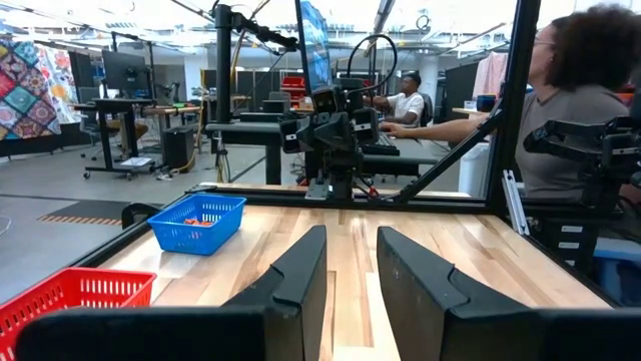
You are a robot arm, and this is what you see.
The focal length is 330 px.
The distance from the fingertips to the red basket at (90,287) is 39.1 cm.
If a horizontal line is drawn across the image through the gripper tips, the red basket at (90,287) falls below it.
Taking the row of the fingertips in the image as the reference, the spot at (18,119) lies above it.
